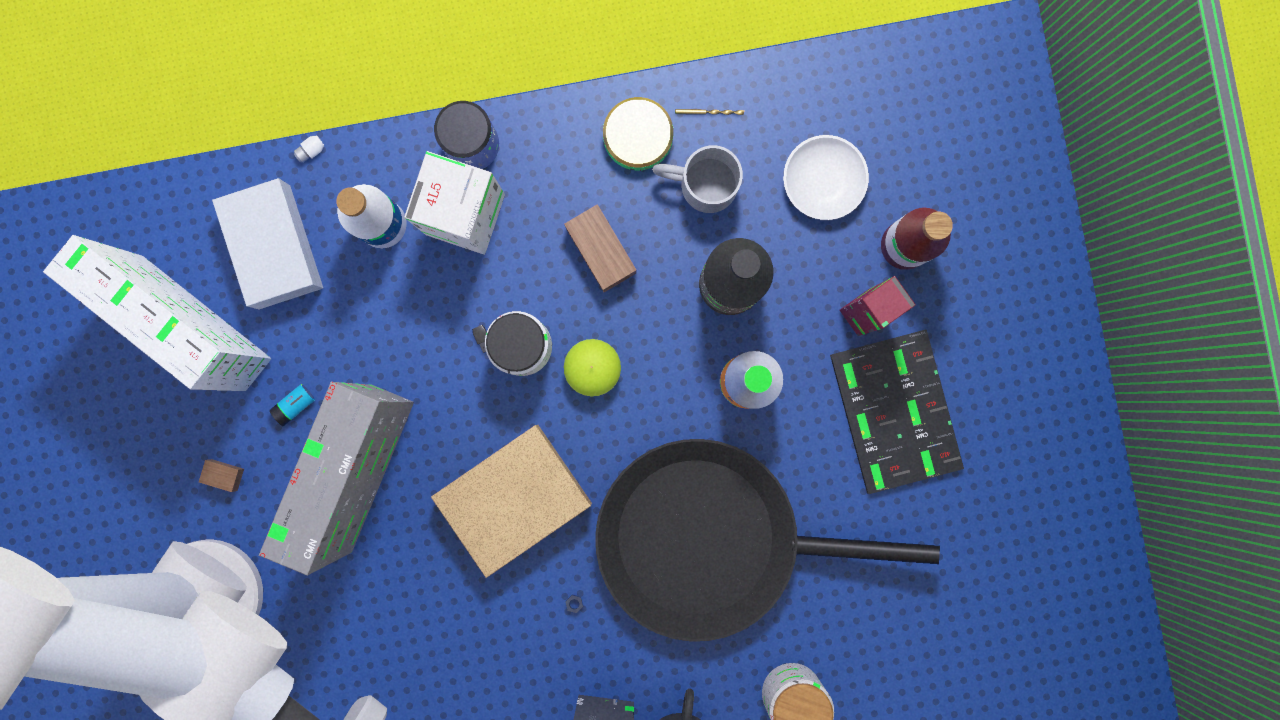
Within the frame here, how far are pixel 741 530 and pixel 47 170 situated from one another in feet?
4.530

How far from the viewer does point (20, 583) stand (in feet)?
4.849

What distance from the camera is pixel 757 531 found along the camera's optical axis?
2.076 m

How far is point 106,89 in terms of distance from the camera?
2773 mm

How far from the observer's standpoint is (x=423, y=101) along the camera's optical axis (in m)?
2.773

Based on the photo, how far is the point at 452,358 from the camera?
2.084 metres

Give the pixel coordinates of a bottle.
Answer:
(735, 276)

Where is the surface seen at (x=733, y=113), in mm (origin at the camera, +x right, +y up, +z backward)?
(114, 300, -2090)

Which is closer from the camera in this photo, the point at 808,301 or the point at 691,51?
the point at 808,301

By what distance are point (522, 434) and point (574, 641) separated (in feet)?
0.871

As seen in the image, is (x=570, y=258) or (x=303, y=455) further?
(x=570, y=258)

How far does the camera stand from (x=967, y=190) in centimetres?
209.1

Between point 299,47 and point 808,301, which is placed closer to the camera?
point 808,301

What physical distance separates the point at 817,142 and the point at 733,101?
11.5 centimetres

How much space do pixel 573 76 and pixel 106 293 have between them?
1125 millimetres

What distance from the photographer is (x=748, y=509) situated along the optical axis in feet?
6.812

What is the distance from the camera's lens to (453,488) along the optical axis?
2.018m

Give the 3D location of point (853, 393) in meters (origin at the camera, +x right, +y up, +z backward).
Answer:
(0.258, -0.040, -2.071)
